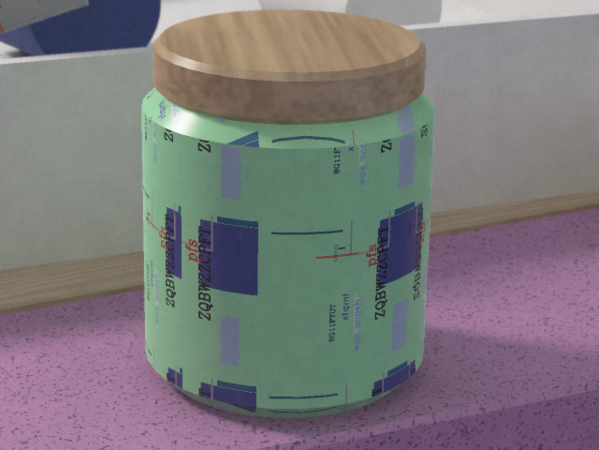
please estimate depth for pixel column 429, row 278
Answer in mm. 583
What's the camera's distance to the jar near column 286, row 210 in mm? 450
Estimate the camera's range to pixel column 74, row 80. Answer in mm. 566
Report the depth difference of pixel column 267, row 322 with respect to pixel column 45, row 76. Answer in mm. -99
